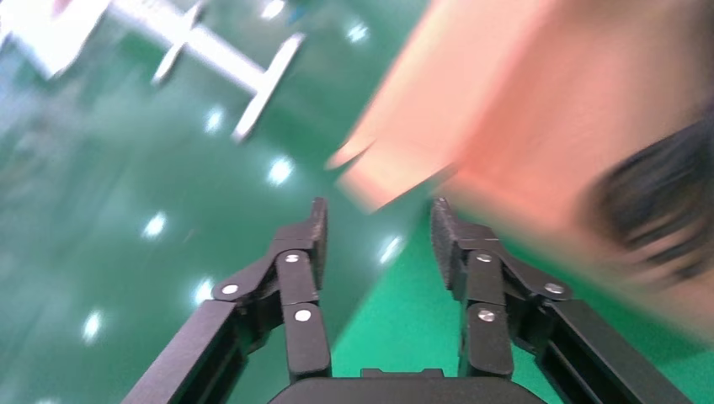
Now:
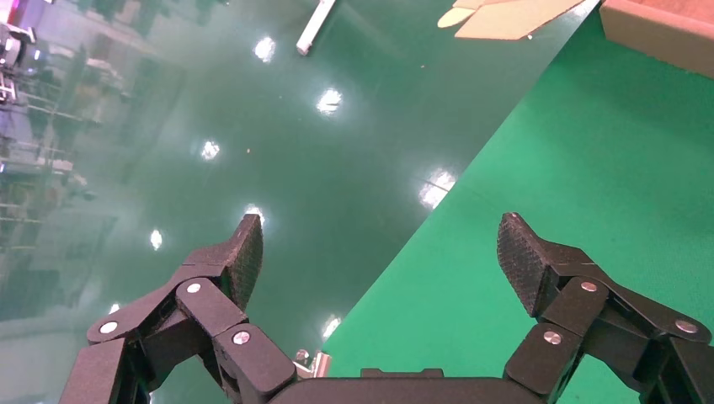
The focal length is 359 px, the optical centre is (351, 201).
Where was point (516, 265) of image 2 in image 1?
on the gripper
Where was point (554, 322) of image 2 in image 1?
on the gripper
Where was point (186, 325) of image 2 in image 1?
on the gripper
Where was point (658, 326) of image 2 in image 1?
on the gripper
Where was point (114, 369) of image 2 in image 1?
on the gripper
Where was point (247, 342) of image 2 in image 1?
on the gripper
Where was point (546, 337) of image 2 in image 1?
on the gripper
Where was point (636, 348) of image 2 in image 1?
on the gripper
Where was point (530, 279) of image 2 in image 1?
on the gripper
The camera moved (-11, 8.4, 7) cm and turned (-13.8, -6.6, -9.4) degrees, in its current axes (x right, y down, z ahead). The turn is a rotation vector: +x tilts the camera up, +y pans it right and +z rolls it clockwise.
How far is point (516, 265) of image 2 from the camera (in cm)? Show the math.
In image 1: it moves with the camera, so can't triangulate
Depth by eye ≈ 14.0 cm
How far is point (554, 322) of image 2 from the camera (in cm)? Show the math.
In image 1: it moves with the camera, so can't triangulate
Depth by eye ≈ 9.0 cm
